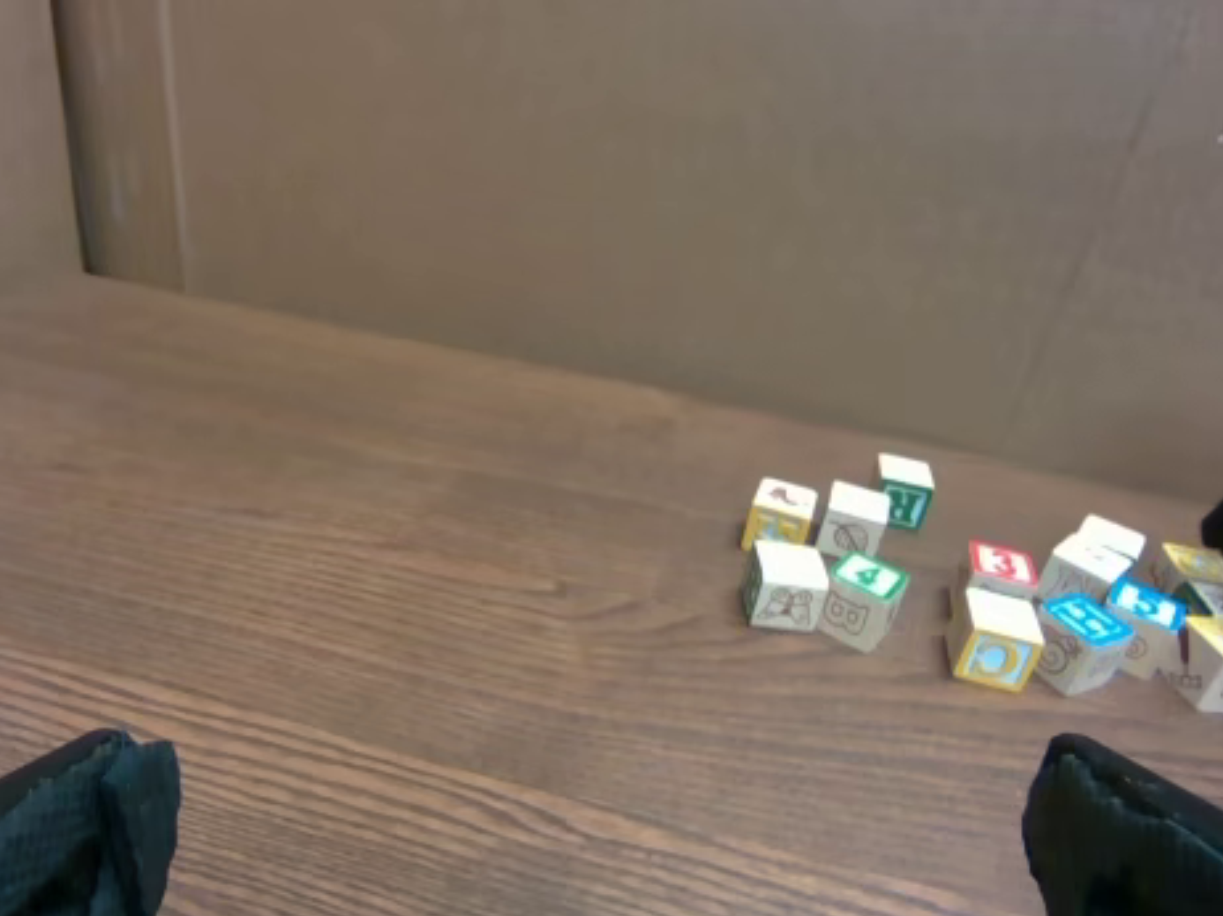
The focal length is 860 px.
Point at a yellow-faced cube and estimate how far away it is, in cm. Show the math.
Pixel: (994, 639)
Edges: (983, 685), (1003, 597)
Apparent size = sqrt((1003 - 983)^2 + (685 - 597)^2) = 90 px
Real size ≈ 4.0 cm
Depth = focal length * real size / apparent size = 860 * 4.0 / 90 = 38.2 cm
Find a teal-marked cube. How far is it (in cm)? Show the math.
Pixel: (904, 475)
Edges: (906, 459), (906, 528)
Apparent size = 528 - 459 = 69 px
Real size ≈ 4.0 cm
Depth = focal length * real size / apparent size = 860 * 4.0 / 69 = 49.9 cm
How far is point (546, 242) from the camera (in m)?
0.633
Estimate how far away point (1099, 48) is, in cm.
48.6
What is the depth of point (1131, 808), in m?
0.076
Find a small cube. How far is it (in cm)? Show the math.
Pixel: (787, 586)
Edges: (780, 627), (792, 543)
Apparent size = sqrt((792 - 780)^2 + (627 - 543)^2) = 85 px
Real size ≈ 3.9 cm
Depth = focal length * real size / apparent size = 860 * 3.9 / 85 = 39.5 cm
